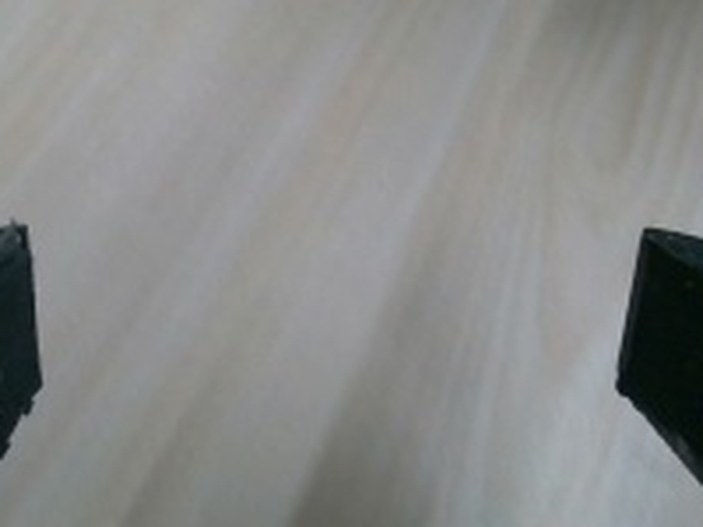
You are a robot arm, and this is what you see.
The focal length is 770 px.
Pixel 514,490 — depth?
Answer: 15 cm
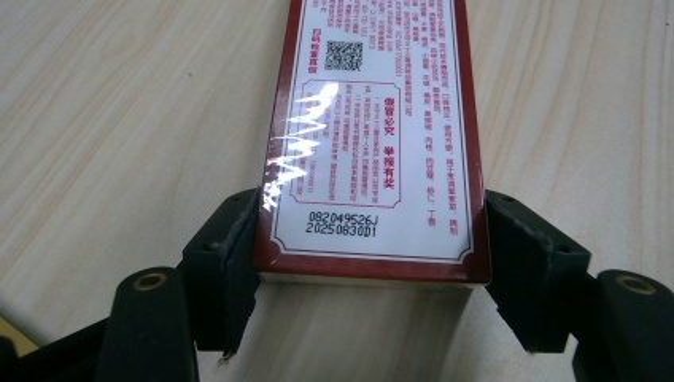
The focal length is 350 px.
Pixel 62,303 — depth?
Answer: 10 cm
